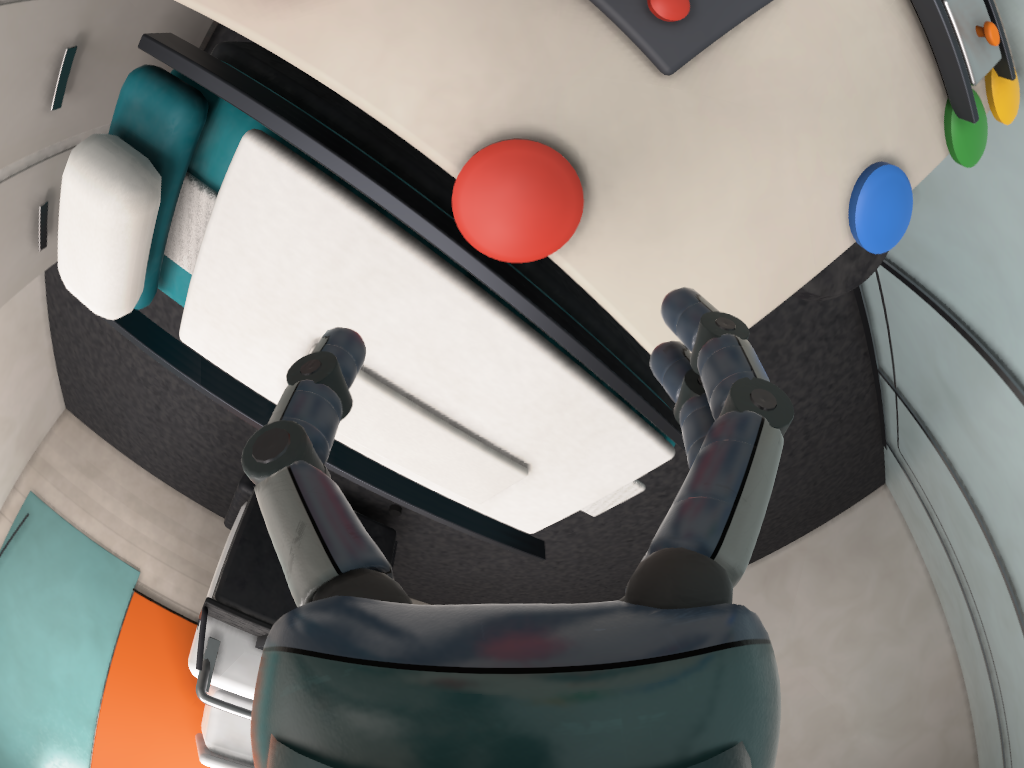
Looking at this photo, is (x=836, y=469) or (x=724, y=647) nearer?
(x=724, y=647)

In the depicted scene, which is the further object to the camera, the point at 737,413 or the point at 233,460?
the point at 233,460

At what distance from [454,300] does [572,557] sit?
2.23 meters

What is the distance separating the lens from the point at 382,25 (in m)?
0.17

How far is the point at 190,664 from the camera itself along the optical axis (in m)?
1.04

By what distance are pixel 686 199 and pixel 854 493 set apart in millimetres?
3288

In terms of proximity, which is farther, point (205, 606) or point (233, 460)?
point (233, 460)

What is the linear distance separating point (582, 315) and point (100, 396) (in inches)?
109.23

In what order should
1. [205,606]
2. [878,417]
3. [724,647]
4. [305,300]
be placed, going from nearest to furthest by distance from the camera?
[724,647] < [305,300] < [205,606] < [878,417]

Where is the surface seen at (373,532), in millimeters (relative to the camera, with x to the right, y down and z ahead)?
(-692, 742, 1801)

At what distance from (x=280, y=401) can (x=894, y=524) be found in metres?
3.69

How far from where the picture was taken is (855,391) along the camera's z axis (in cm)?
145.9

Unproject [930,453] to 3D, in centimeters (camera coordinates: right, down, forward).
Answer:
(183.1, 30.4, 101.3)

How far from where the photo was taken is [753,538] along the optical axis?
0.158 ft

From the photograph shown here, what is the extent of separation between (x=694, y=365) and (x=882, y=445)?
9.694 feet

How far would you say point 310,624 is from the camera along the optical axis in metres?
0.04

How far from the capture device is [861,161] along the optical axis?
20.4cm

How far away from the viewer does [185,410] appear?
1.54 metres

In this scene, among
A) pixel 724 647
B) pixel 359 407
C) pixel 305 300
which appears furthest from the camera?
pixel 359 407

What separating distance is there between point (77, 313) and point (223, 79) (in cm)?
193.3

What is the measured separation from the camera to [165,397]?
4.872 ft

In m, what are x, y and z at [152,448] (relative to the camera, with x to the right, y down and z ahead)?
(-2.317, 0.416, 1.784)

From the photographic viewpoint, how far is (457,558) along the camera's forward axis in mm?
2419
